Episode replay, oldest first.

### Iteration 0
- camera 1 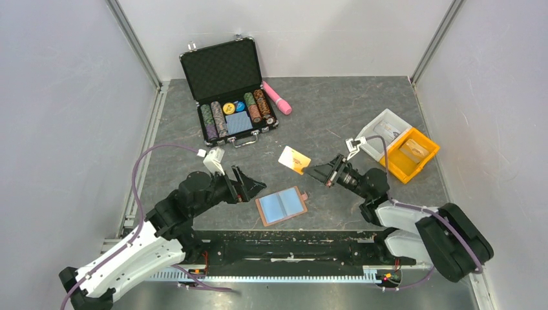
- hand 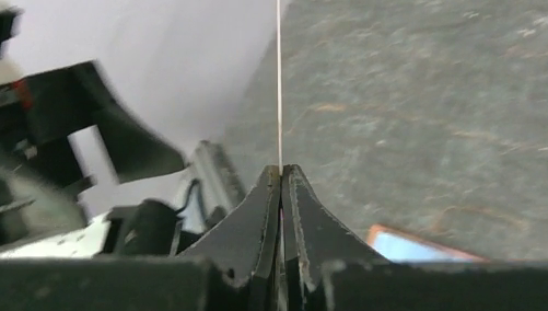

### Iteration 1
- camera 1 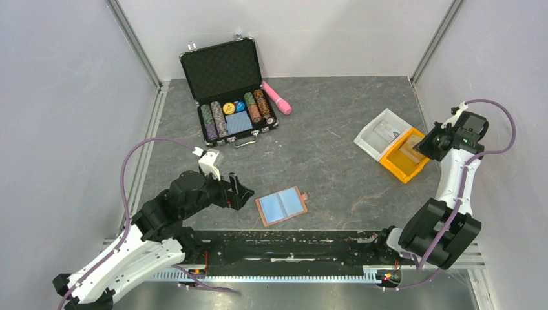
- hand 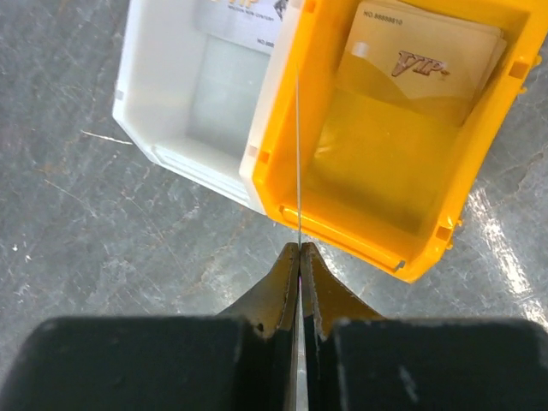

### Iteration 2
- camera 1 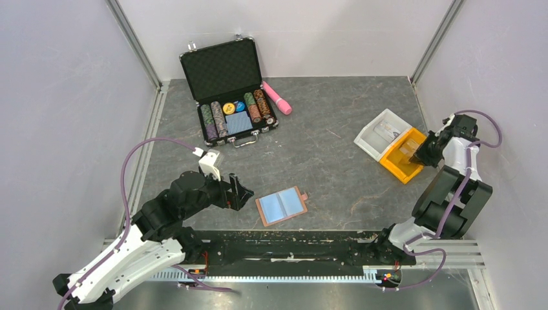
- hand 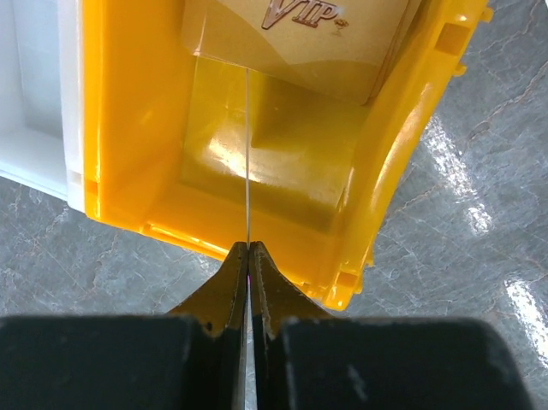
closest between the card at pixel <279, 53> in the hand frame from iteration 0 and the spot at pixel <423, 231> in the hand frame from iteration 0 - The spot at pixel <423, 231> in the hand frame from iteration 0
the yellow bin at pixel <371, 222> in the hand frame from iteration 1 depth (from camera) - 278 mm
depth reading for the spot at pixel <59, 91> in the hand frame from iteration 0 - 358 mm
